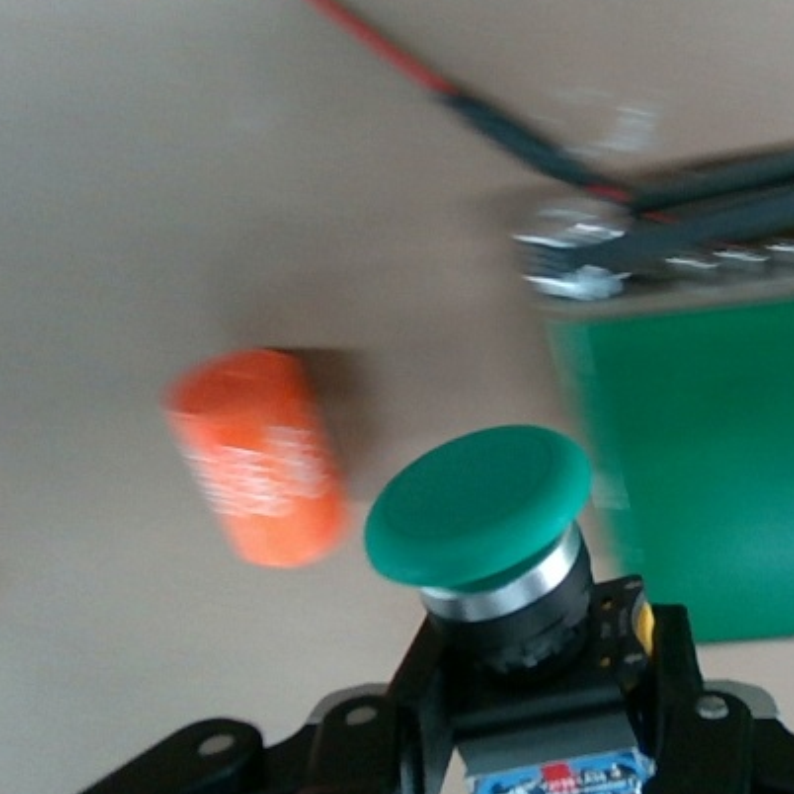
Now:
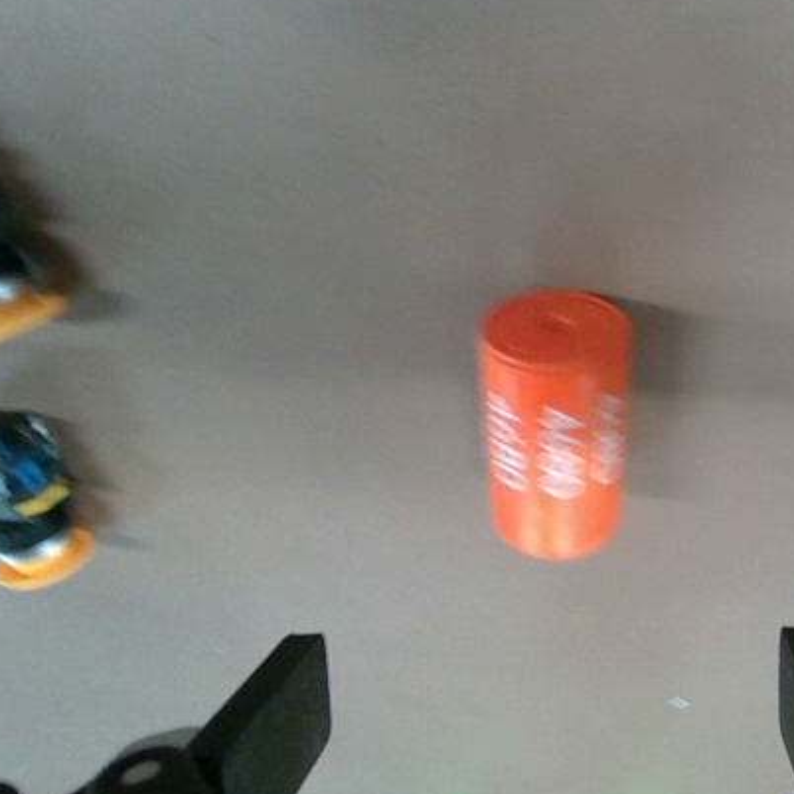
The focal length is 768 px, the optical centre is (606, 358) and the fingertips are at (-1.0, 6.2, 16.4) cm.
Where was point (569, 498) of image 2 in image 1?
[284, 515]
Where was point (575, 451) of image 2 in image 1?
[271, 477]
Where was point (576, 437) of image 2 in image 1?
[267, 466]
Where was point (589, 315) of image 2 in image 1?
[257, 366]
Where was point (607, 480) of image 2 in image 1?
[314, 495]
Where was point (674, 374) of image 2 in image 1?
[357, 396]
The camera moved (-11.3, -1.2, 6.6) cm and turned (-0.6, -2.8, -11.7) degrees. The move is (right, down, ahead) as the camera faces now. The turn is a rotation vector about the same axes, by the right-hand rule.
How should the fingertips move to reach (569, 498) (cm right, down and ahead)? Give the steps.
Same point in image 1: (284, 515)
Lens distortion: small
Corrected for the turn = (284, 515) rotated by (0.6, 2.8, 11.7) degrees = (304, 440)
Parallax in x = 304 - 569 = -265 px
Pixels from centre = 304 - 606 = -302 px
Depth = (focal length · move right - pixels from centre · move ahead) / parallax = (768 · (-11.3) - (-302) · 6.6) / (-265) = (-8678.4 - (-1993.2)) / (-265) = -6685.2 / (-265) = 25.2 cm
Right of the camera = (x - centre x) · depth / focal length = (569 - 606) · 25.2 / 768 = -1.2 cm
Down from the camera = (y - centre y) · depth / focal length = (498 - 358) · 25.2 / 768 = 4.6 cm
Offset = (right, down, depth) - fingertips = (-1.2, 4.6, 25.2) - (-1.0, 6.2, 16.4) = (-0.2, -1.6, 8.8) cm
If I closed now, would that point be between the fingertips? no
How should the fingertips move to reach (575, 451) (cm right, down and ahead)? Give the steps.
Same point in image 1: (271, 477)
Lens distortion: small
Corrected for the turn = (271, 477) rotated by (0.6, 2.8, 11.7) degrees = (299, 401)
Parallax in x = 299 - 575 = -276 px
Pixels from centre = 299 - 606 = -307 px
Depth = (focal length · move right - pixels from centre · move ahead) / parallax = (768 · (-11.3) - (-307) · 6.6) / (-276) = (-8678.4 - (-2026.2)) / (-276) = -6652.2 / (-276) = 24.1 cm
Right of the camera = (x - centre x) · depth / focal length = (575 - 606) · 24.1 / 768 = -1.0 cm
Down from the camera = (y - centre y) · depth / focal length = (451 - 358) · 24.1 / 768 = 2.9 cm
Offset = (right, down, depth) - fingertips = (-1.0, 2.9, 24.1) - (-1.0, 6.2, 16.4) = (0.0, -3.3, 7.7) cm
If I closed now, would that point be between the fingertips? no
